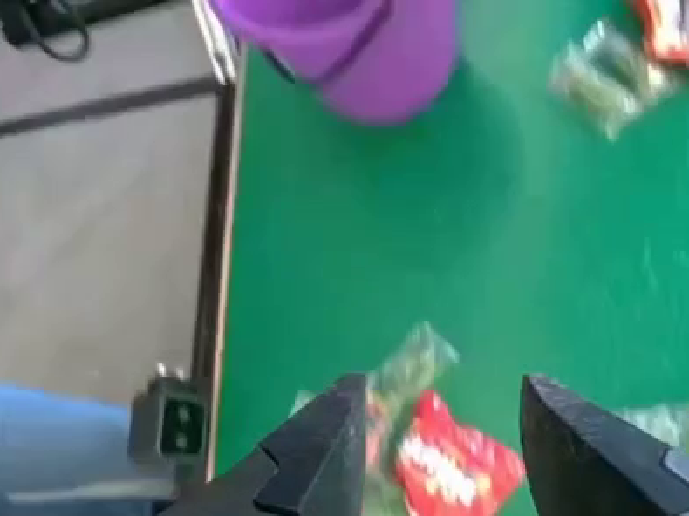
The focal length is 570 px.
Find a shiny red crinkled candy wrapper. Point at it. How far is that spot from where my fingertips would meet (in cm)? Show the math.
Where the fingertips would meet: pixel (460, 407), depth ≈ 10.9 cm
Shiny red crinkled candy wrapper: pixel (459, 469), depth ≈ 34.0 cm
Ahead = object depth - fingertip depth = 34.0 - 10.9 = 23.1 cm
Right of the fingertips ≈ 2.2 cm
Down from the fingertips ≈ 7.7 cm
Straight-line distance = √(ahead² + right² + down²) = √(23.1² + 2.2² + 7.7²) = 24.4 cm
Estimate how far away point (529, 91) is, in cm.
41.6
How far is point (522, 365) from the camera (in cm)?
35.9
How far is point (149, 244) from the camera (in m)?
1.573
